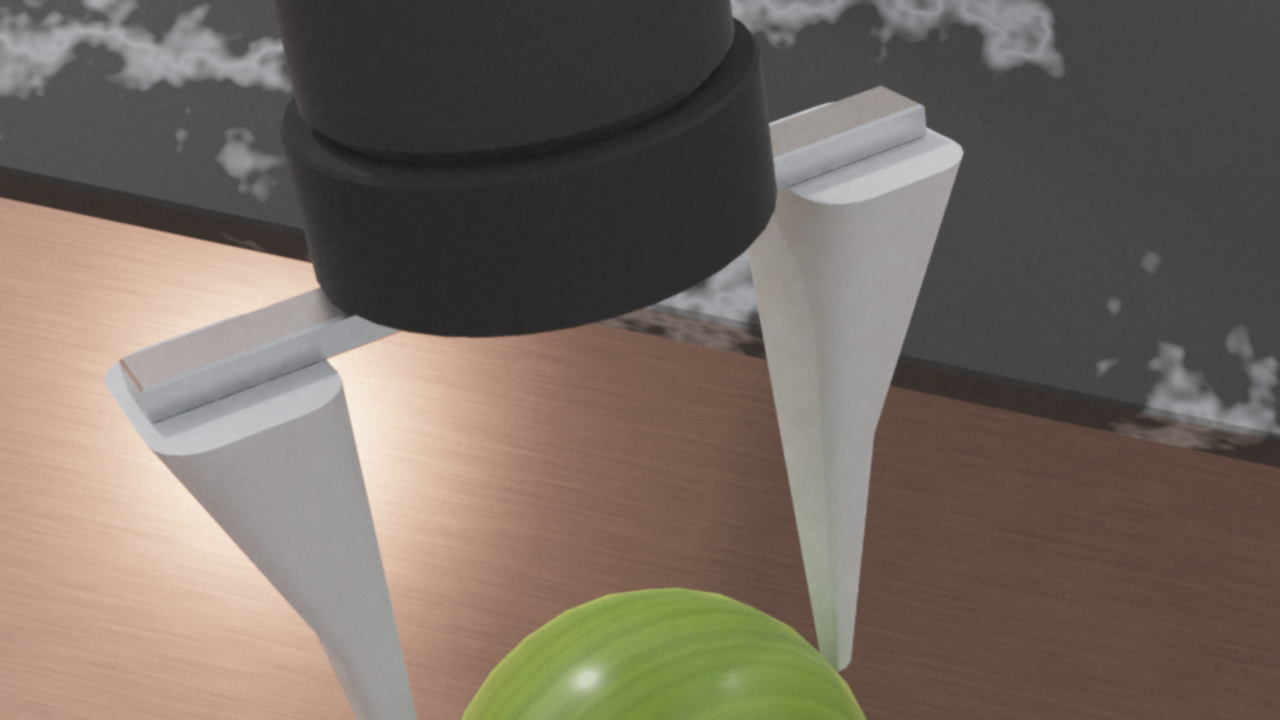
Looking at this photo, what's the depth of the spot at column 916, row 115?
Looks like 338 mm.

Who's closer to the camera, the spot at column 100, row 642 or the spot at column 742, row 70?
The spot at column 742, row 70 sits closer.

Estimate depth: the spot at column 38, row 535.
1332 mm.

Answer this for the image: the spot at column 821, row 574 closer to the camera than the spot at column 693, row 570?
yes

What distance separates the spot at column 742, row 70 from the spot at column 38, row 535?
Best guess: 1123 mm.

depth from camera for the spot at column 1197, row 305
Somewhere near 731 mm.

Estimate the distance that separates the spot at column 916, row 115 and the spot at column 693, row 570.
Around 997 mm.

